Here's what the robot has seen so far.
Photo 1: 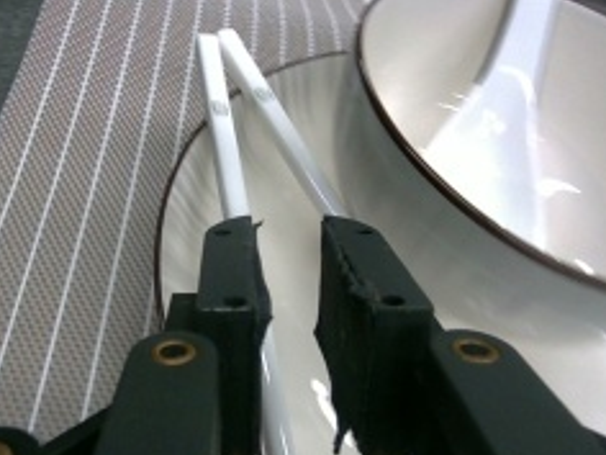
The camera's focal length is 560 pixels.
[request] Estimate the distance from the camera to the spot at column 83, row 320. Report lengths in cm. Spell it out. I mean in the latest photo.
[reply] Sixteen centimetres
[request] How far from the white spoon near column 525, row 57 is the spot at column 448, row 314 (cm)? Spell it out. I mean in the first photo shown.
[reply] Nine centimetres
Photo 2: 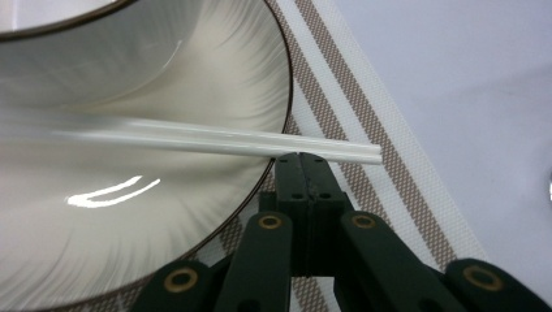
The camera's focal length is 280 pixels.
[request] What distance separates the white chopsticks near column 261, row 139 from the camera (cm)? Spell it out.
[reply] Ten centimetres
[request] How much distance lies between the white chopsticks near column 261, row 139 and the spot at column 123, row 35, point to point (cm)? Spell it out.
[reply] Five centimetres
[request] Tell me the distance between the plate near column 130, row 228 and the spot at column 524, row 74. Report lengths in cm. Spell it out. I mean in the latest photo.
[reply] Twenty-five centimetres
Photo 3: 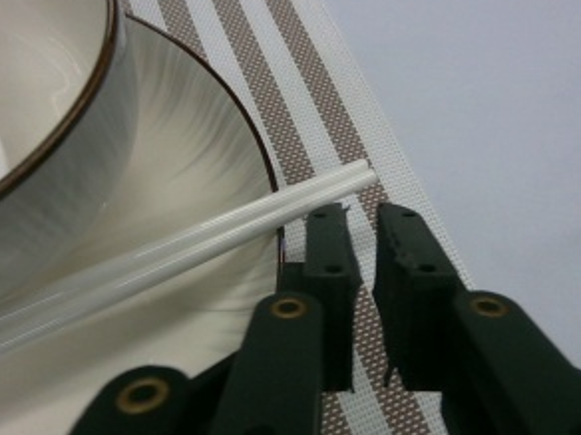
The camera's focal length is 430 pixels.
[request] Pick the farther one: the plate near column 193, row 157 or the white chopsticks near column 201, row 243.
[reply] The plate
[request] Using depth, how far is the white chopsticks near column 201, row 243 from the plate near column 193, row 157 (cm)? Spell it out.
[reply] Four centimetres
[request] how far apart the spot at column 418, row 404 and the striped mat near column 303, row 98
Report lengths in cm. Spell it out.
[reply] Twelve centimetres
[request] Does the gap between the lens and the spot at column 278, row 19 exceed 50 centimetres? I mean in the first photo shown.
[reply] Nope
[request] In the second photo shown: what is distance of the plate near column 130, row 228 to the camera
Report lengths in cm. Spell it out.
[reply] Twelve centimetres
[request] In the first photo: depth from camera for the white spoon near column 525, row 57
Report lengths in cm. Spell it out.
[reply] Eighteen centimetres
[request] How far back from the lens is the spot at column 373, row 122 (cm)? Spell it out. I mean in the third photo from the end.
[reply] Thirteen centimetres
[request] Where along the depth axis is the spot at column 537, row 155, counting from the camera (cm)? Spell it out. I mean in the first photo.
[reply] Nineteen centimetres
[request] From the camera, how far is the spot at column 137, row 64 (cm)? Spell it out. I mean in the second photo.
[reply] Ten centimetres
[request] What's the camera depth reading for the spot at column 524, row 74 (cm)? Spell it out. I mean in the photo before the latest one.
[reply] Eighteen centimetres
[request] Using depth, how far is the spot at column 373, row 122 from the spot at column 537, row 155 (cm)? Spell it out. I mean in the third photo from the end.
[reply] Eight centimetres
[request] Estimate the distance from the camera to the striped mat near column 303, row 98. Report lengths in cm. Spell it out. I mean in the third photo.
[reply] Seventeen centimetres
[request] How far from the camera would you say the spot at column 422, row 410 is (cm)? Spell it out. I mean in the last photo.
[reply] Thirteen centimetres
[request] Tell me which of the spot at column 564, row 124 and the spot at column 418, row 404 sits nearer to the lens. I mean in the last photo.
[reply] The spot at column 418, row 404
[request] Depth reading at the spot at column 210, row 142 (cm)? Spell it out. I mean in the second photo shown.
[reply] Ten centimetres
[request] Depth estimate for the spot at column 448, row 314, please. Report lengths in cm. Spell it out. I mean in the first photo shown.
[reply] Thirteen centimetres
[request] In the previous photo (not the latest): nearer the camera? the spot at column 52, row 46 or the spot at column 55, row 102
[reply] The spot at column 52, row 46
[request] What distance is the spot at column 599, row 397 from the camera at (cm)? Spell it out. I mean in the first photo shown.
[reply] Eighteen centimetres
